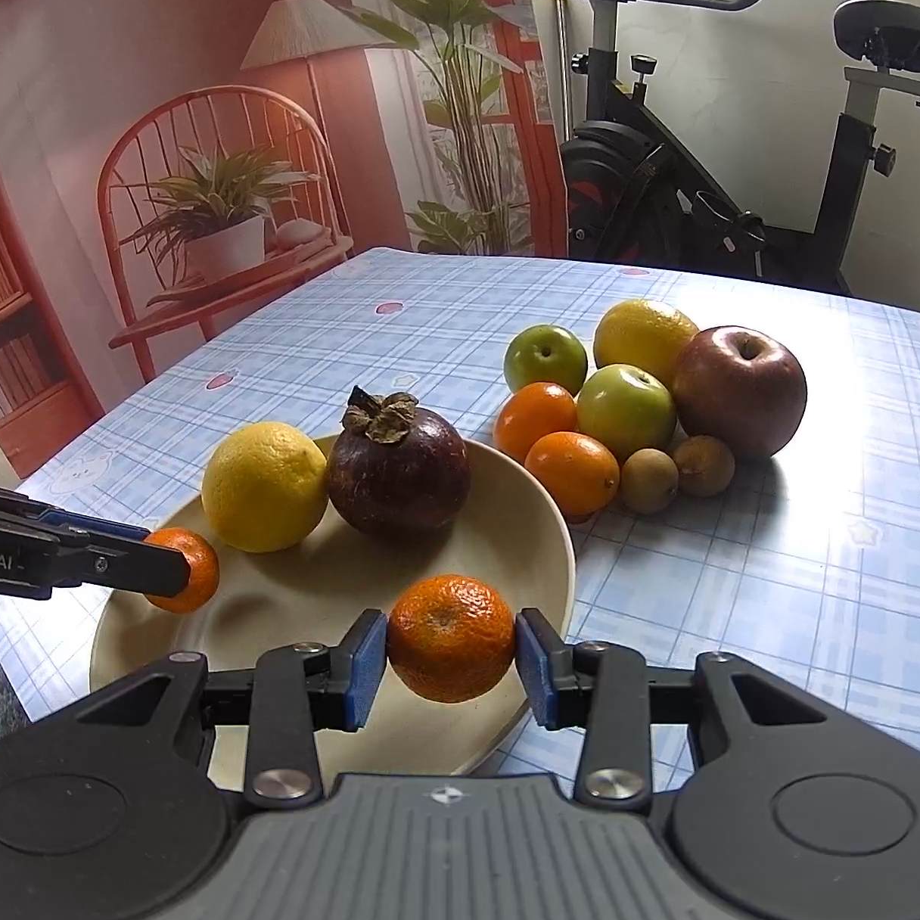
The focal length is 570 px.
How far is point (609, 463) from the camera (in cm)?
21.9
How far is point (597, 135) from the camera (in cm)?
103.7
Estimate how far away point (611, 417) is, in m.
0.23
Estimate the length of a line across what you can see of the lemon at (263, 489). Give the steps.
Actual size ≈ 5.6 cm
Edges: (262, 422), (265, 552)
Apparent size = sqrt((265 - 262)^2 + (552 - 422)^2) = 130 px
